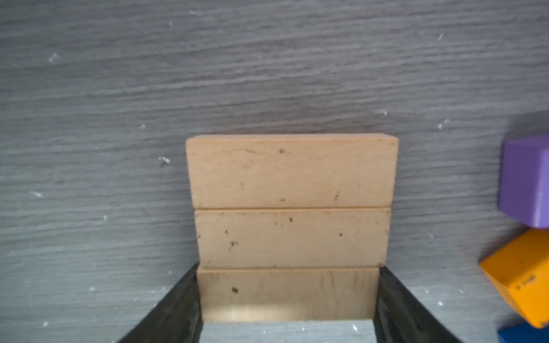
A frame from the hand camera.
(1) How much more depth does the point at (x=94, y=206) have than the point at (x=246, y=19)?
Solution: Estimated 2.4cm.
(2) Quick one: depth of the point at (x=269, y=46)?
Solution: I'd estimate 7.4cm.
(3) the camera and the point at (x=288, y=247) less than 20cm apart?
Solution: yep
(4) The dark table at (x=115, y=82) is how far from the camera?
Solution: The depth is 8.1cm.
